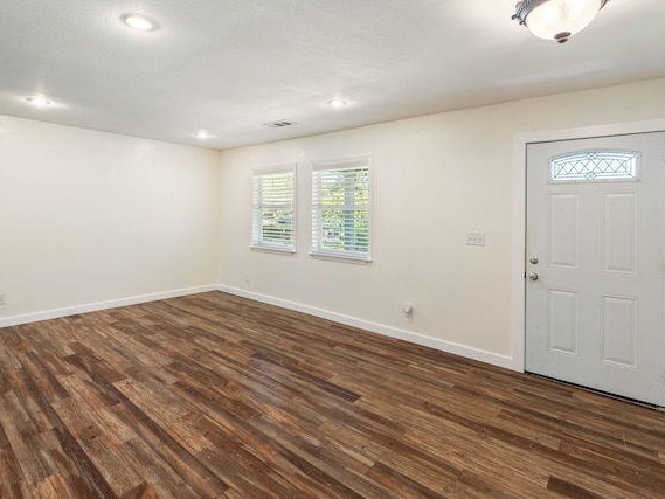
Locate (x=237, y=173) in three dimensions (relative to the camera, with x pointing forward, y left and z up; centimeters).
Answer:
(618, 165, 132)

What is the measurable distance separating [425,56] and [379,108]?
121 cm

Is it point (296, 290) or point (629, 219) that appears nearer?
point (629, 219)

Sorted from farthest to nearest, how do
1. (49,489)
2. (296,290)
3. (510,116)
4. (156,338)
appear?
(296,290) → (156,338) → (510,116) → (49,489)

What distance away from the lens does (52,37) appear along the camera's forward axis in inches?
88.9

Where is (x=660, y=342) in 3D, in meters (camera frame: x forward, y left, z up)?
(2.81, -2.52, -0.72)

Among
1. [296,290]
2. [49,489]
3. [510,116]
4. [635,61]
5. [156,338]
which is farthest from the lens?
[296,290]

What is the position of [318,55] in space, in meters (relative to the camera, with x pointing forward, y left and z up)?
(2.50, 0.10, 1.36)

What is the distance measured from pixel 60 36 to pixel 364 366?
3.41 metres

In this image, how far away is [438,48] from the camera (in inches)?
93.2

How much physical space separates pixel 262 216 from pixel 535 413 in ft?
14.8

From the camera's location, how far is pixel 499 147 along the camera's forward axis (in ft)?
11.4

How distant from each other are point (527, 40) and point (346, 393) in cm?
276

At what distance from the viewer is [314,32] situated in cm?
219

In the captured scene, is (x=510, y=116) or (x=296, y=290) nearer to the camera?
(x=510, y=116)

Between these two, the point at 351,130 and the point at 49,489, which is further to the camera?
the point at 351,130

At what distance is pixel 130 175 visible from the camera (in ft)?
17.4

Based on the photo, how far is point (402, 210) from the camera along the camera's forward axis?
4.16m

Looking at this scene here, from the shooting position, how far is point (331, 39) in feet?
7.46

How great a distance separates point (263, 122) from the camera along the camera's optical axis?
14.1ft

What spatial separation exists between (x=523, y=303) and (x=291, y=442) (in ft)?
8.03

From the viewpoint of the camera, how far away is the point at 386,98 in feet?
11.1

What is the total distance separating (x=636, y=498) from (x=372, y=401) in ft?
5.05
